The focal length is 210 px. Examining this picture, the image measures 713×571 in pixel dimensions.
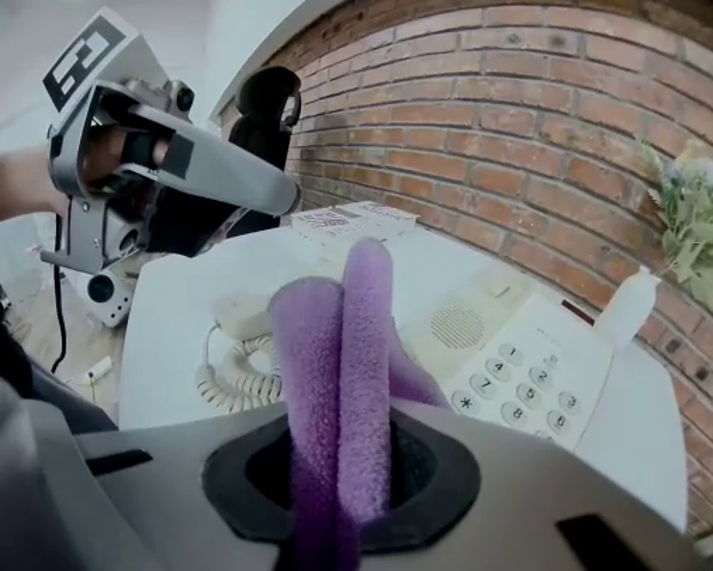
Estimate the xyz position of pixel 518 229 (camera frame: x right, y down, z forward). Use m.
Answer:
(0.320, -0.111, 0.359)

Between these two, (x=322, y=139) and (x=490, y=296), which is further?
(x=322, y=139)

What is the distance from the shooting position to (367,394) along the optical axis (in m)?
0.065

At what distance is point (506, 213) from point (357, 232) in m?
0.302

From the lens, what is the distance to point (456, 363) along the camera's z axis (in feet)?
0.469

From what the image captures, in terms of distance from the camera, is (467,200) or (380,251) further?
(467,200)

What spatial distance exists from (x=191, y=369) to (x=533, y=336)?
299mm

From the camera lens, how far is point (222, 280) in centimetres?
27.6

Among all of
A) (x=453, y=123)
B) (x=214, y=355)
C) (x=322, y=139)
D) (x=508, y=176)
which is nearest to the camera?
(x=214, y=355)

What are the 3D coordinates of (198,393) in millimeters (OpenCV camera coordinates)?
(-119, 81, 127)

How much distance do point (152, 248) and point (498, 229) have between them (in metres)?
0.528

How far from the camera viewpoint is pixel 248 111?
42.1 centimetres

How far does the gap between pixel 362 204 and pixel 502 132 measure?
1.174 feet

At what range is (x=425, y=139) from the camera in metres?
0.439

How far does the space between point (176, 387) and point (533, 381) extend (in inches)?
11.16

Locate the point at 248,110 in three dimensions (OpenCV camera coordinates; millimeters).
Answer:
(-274, -456, 420)

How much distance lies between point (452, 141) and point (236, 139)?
47.7 centimetres

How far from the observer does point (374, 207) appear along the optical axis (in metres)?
0.523

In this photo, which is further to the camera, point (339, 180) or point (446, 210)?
point (339, 180)

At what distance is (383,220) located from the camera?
43.8cm

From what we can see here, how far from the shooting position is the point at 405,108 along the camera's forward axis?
43.8 cm

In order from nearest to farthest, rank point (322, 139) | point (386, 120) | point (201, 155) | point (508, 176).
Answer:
1. point (201, 155)
2. point (508, 176)
3. point (386, 120)
4. point (322, 139)

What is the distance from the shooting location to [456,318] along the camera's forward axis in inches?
6.85
